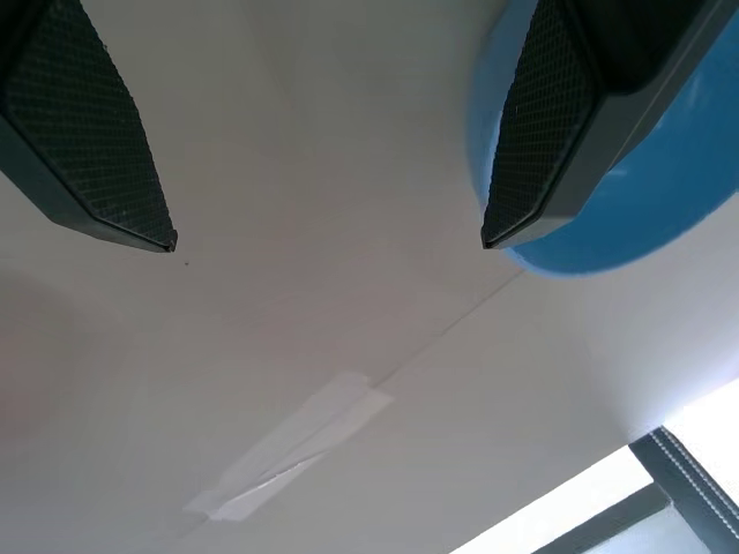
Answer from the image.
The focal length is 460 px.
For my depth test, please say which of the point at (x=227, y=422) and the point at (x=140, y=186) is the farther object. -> the point at (x=227, y=422)
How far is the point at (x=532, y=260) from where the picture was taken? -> 20.0 centimeters
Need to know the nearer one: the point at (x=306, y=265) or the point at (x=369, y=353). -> the point at (x=306, y=265)
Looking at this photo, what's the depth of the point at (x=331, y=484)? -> 41.5 centimeters
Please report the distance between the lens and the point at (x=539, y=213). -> 7.4 centimeters
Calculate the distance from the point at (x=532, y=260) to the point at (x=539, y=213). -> 13.3 centimeters
